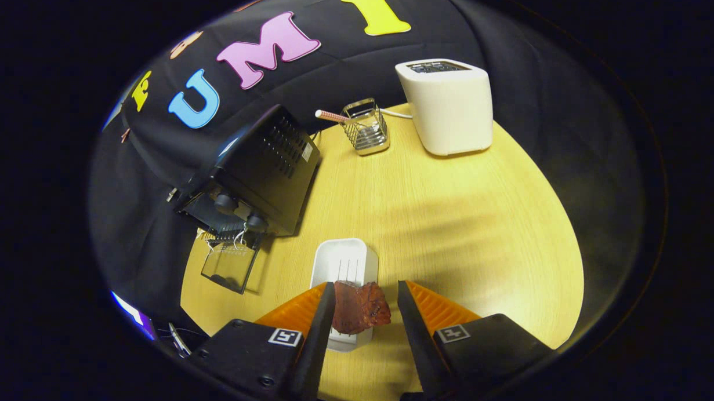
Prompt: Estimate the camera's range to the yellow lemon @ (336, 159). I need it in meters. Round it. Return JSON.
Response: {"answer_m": null}

Prompt: Is a white pop-up toaster visible? Return JSON.
Response: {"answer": true}

Prompt: Locate a white tray and estimate the distance from the camera (meters). Return JSON.
Response: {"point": [341, 260], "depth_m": 0.24}

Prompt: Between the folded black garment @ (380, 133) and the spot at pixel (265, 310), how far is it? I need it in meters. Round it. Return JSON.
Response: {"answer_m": null}

Prompt: Point to the yellow wooden table, then give the depth in meters. Return JSON.
Response: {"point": [450, 223], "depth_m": 0.22}

Prompt: Find a black toaster oven. Give the pixel, then the depth in meters. Return JSON.
Response: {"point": [264, 166], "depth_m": 0.28}

Prompt: Estimate the camera's range to the spot at pixel (461, 258). I need it in meters. Round it. Return JSON.
Response: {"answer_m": 0.18}

